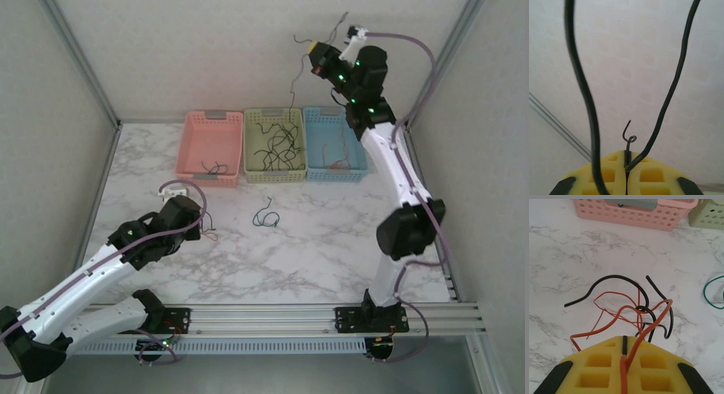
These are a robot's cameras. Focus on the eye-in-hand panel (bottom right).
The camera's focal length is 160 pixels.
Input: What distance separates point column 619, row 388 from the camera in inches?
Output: 2.0
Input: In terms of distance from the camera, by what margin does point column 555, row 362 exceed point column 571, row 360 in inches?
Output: 7.3
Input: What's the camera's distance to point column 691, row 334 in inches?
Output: 11.2
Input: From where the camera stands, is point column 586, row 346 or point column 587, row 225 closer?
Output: point column 586, row 346
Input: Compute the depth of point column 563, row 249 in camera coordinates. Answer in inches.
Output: 11.5
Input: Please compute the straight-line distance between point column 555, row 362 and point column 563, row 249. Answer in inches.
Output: 7.7
